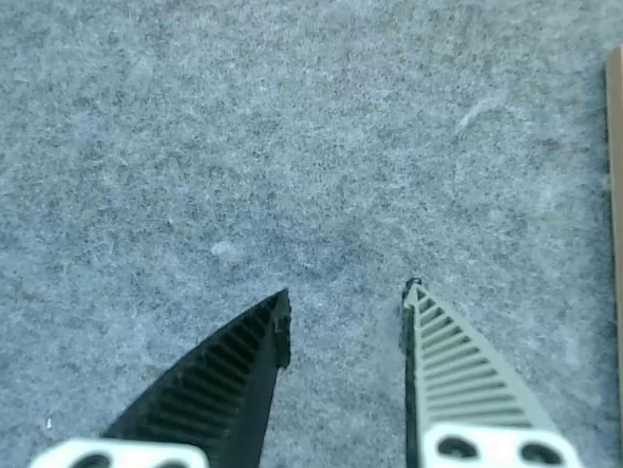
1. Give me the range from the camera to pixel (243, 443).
92 millimeters
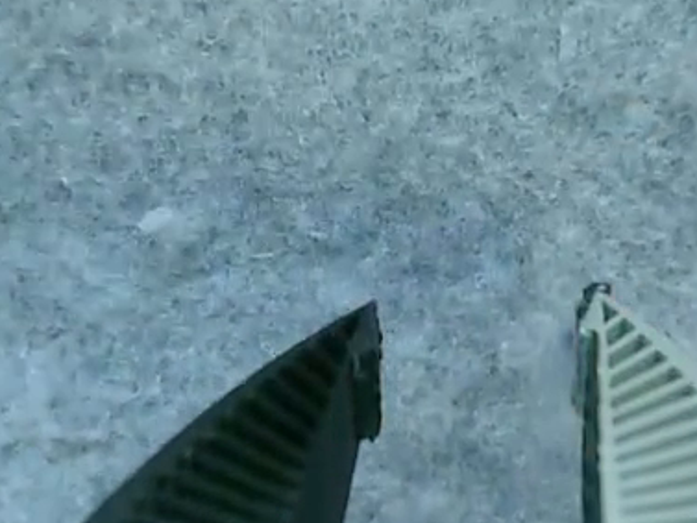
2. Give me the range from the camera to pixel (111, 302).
151 millimeters
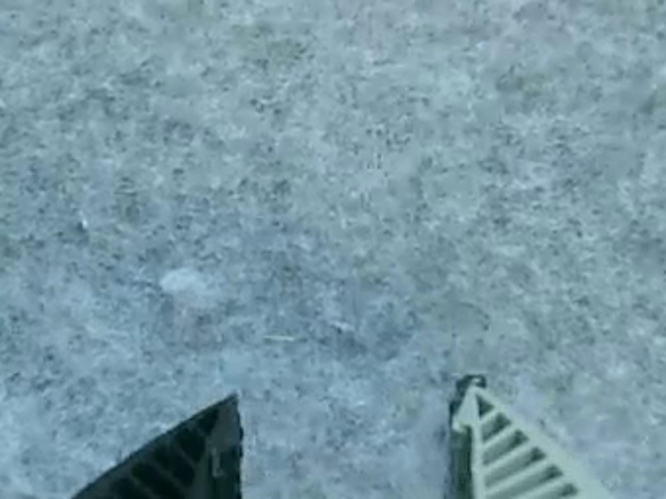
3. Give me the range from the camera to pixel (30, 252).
143 millimeters
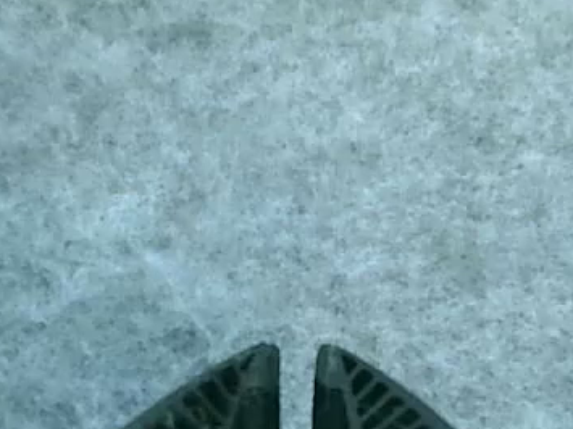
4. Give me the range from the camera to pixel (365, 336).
147 millimeters
